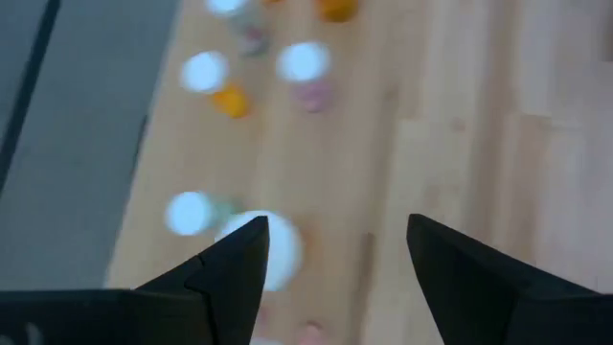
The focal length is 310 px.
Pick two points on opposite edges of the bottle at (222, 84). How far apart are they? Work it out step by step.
Physical span ≈ 5.2 cm
Endpoints: (188, 60), (247, 101)
Apparent span = √((247 - 188)² + (101 - 60)²) = 72 px
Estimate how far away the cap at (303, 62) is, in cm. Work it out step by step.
Physical span ≈ 2.4 cm
Endpoints: (303, 42), (303, 81)
Apparent span = 81 - 42 = 39 px
Distance from the camera = focal length · physical span / apparent span = 310 · 2.4 / 39 = 19.1 cm
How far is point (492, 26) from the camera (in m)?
0.394
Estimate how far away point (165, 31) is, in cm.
128.7
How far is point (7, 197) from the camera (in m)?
1.258
